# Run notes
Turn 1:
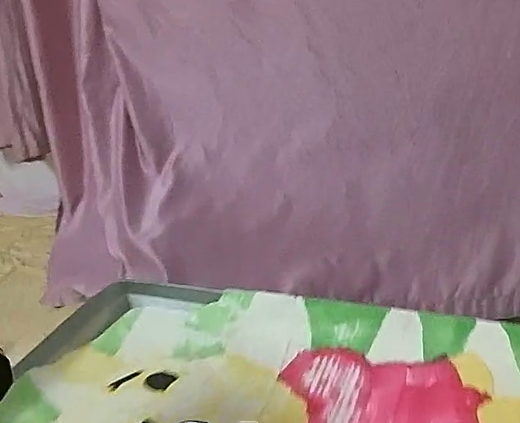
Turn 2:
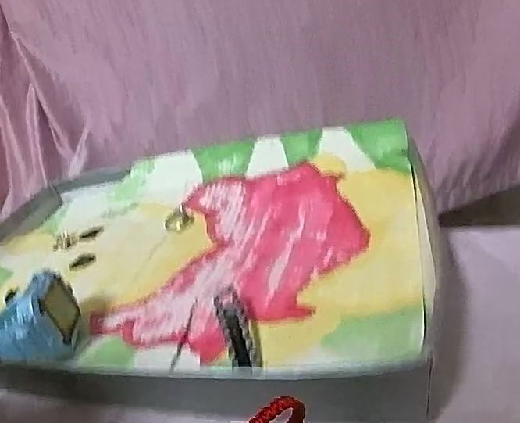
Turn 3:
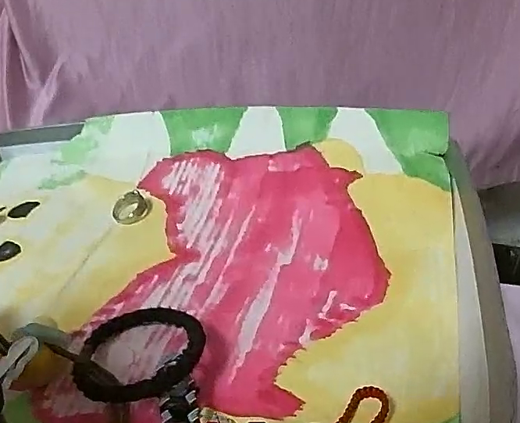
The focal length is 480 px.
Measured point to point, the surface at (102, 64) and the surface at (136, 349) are 78 cm apart.
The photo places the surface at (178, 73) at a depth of 87 cm.
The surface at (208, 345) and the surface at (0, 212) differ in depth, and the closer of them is the surface at (208, 345).
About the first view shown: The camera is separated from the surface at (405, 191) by 85 cm.
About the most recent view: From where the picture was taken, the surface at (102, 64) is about 85 cm away.
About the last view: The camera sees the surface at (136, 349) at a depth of 18 cm.
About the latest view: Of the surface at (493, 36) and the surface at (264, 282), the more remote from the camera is the surface at (493, 36).
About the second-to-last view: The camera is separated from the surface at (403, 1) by 86 cm.
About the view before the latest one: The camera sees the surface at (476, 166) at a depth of 92 cm.
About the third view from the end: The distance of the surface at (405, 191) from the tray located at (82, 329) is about 66 cm.
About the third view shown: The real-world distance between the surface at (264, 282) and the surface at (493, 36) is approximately 78 cm.
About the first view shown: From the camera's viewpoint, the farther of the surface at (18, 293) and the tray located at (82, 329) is the surface at (18, 293).
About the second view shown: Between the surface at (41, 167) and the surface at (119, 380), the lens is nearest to the surface at (119, 380).
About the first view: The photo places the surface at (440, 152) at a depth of 82 cm.
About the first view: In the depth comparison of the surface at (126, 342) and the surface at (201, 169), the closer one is the surface at (126, 342).
